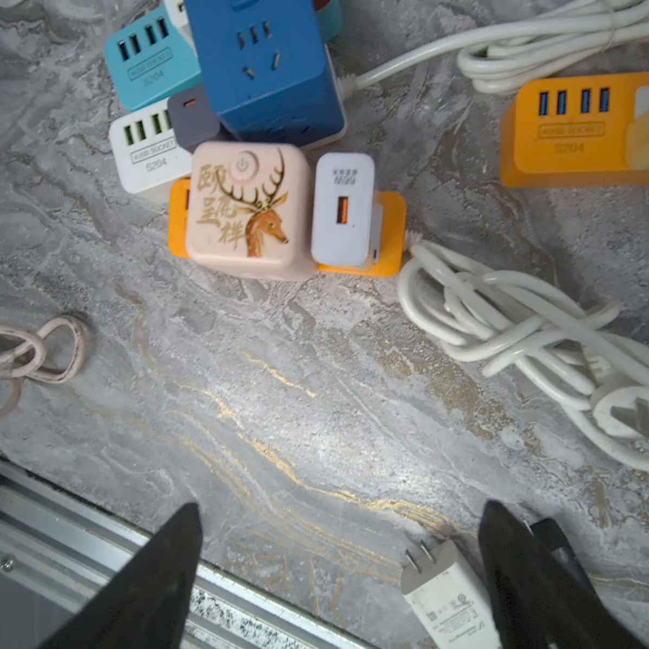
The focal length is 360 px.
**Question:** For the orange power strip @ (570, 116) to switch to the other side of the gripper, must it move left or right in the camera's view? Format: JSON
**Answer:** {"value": "left"}

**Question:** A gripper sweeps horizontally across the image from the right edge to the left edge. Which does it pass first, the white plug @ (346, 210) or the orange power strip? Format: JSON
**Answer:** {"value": "the orange power strip"}

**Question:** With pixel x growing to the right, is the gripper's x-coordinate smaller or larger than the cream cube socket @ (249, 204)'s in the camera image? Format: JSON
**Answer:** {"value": "larger"}

